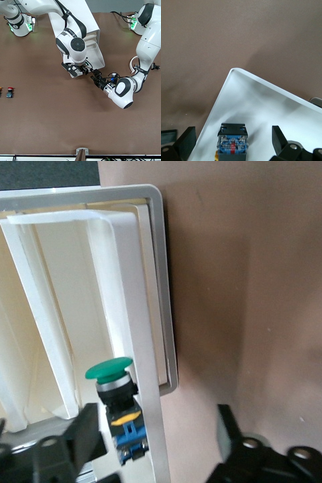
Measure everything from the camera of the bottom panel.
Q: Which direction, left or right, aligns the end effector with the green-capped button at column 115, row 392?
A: left
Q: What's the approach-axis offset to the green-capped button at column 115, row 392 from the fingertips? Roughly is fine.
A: 4 cm
